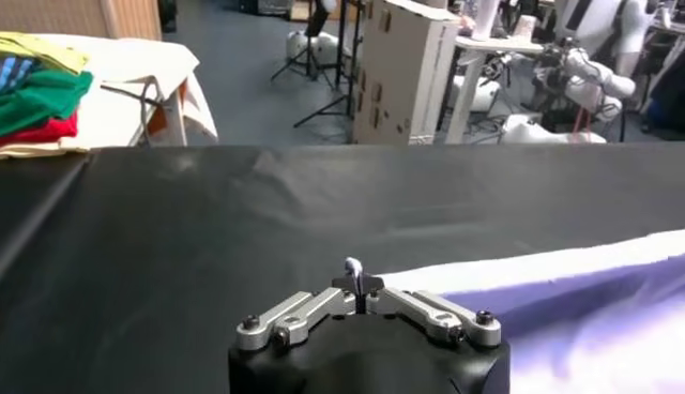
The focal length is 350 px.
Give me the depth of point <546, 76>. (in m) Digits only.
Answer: 2.04
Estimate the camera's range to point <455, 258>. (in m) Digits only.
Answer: 0.37
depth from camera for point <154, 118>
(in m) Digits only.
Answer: 0.99
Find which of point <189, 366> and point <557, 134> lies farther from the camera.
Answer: point <557, 134>
